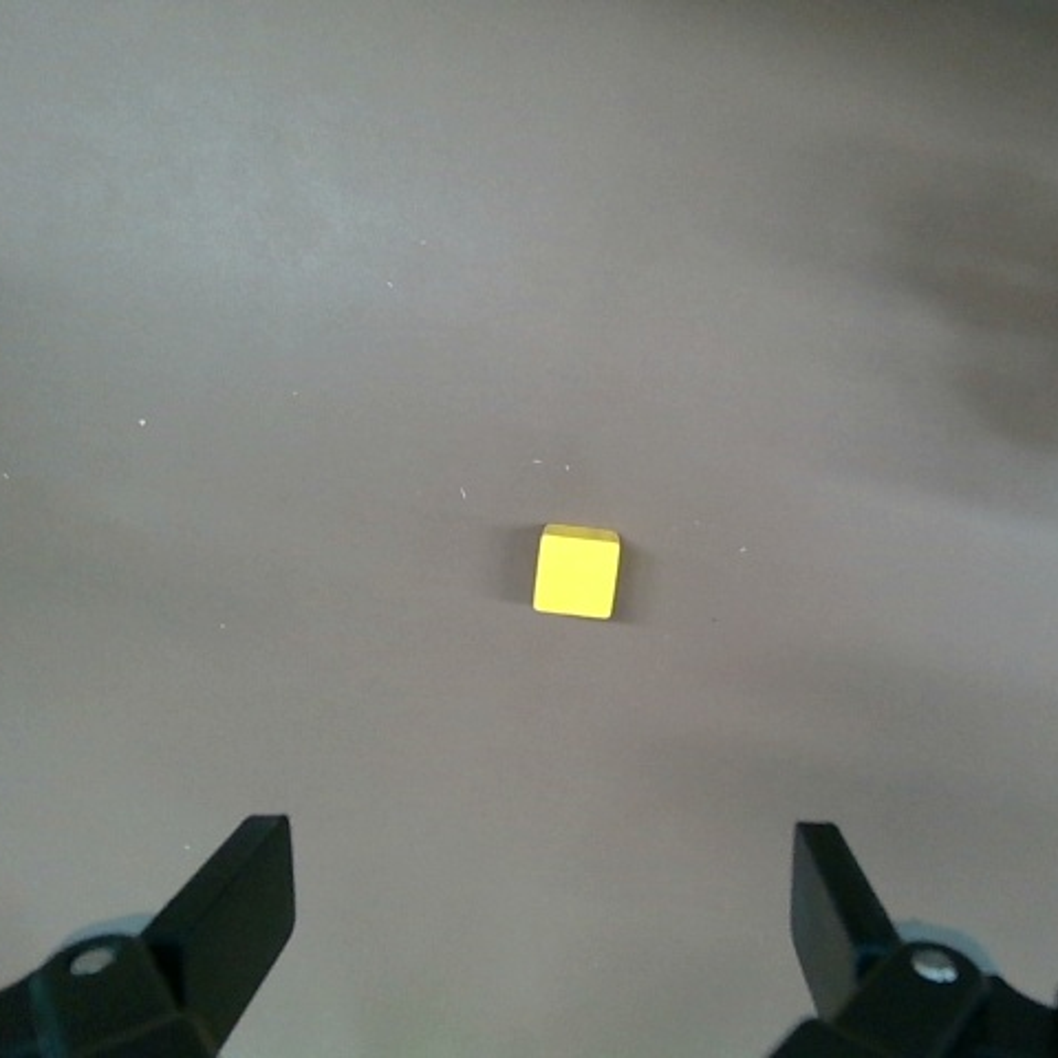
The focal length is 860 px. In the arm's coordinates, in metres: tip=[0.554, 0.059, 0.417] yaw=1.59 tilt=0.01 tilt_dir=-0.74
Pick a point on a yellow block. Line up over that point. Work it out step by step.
Yellow block: pixel (580, 560)
Spot straight below the gripper: (589, 553)
Error right in the picture ≈ -0.006 m
Error up in the picture ≈ -0.005 m
Picture right, in the arm's axes = (cos(yaw), sin(yaw)) = (cos(1.59), sin(1.59)) = (-0.019, 1.000)
Picture up, in the arm's axes = (-sin(yaw), cos(yaw)) = (-1.000, -0.019)
Move = error right × picture right + error up × picture up = -0.006 × (-0.019, 1.000) + (-0.005) × (-1.000, -0.019) = (0.005, -0.006) m
New position = tip + move = (0.554, 0.059) + (0.005, -0.006) = (0.559, 0.053) m
Distance to move = √(0.005² + (-0.006)²) = 0.008 m
Lined up before moving (within 0.02 m)? 0.008 < 0.02, so yes
